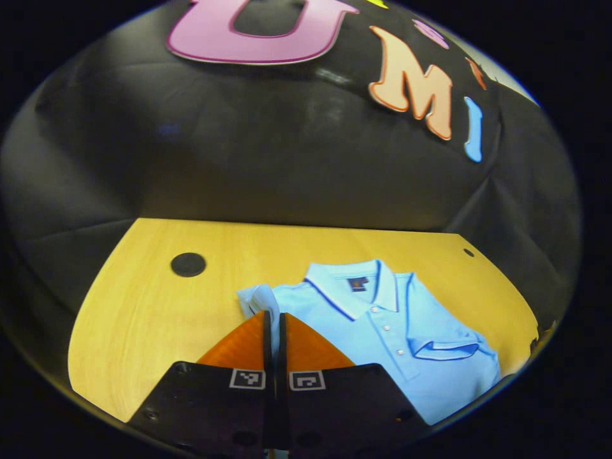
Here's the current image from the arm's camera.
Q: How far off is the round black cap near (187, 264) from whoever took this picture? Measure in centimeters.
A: Maybe 24.0 centimeters.
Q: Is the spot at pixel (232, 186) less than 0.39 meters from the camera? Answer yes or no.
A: yes
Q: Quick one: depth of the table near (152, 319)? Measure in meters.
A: 0.154 meters or so.
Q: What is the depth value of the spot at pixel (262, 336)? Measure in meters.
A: Roughly 0.102 meters.
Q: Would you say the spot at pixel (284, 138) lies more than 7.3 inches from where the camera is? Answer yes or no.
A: yes
